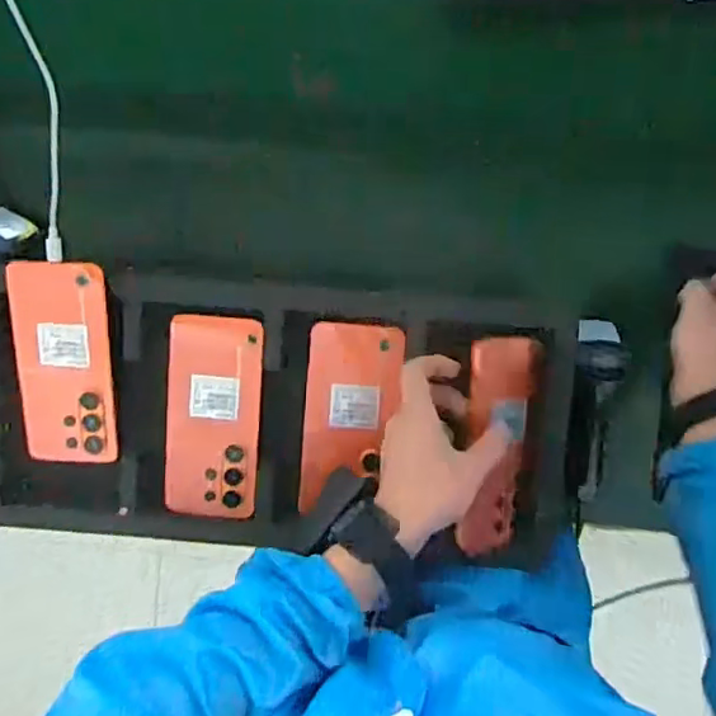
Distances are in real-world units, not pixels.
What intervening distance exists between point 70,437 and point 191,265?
0.586 feet

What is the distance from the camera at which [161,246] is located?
562 mm

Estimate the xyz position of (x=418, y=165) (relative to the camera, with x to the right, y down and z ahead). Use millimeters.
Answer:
(45, -144, 534)

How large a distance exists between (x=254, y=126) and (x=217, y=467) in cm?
27.5

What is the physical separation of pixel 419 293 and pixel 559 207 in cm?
12.6

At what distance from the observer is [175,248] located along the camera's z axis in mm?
563

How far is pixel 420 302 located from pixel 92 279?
25.9cm

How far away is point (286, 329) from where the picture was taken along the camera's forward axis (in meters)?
0.579

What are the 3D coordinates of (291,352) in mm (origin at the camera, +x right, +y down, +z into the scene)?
(-54, -5, 582)

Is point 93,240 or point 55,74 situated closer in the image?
point 55,74

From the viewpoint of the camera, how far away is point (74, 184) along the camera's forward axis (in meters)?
0.539

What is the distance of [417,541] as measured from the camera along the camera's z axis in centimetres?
47.0

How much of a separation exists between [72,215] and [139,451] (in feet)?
0.653

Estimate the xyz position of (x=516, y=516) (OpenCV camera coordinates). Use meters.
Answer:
(0.126, 0.126, 0.571)

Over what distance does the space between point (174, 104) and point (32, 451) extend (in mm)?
305

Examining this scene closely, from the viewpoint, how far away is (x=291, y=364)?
1.917ft

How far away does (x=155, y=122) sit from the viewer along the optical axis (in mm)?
522

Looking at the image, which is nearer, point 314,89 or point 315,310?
point 314,89

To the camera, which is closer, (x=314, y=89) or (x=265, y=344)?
(x=314, y=89)

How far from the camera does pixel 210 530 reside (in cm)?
60.0

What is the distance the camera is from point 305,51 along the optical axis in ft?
1.638
